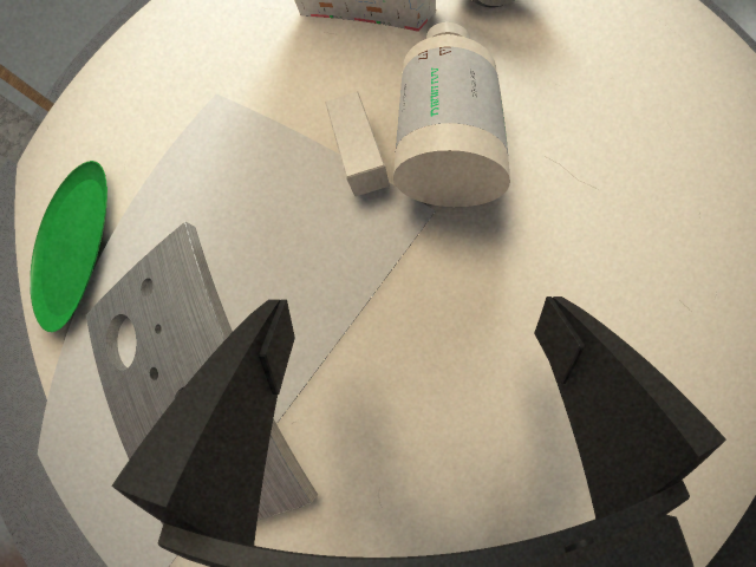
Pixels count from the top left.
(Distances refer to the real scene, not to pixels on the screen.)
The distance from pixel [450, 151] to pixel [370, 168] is 5.3 centimetres.
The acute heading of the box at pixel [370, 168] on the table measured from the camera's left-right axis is 74°.
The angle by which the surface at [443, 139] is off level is 11°.
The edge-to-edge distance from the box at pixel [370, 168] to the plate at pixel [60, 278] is 22.0 centimetres.
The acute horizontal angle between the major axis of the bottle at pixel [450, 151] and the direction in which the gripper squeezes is 84°.
